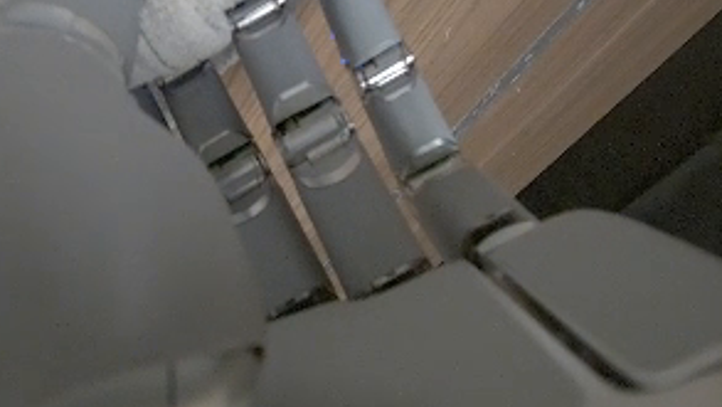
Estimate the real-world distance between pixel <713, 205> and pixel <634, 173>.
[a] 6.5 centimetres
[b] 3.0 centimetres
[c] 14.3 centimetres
[a]
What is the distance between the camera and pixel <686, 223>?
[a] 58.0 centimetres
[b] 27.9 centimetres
[a]
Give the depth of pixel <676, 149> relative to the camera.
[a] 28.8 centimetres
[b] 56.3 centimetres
[b]
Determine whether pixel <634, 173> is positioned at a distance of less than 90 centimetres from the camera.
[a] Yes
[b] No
[a]
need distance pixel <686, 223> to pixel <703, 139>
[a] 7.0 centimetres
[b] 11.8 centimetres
[a]
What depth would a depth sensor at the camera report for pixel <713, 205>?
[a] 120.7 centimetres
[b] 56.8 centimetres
[b]
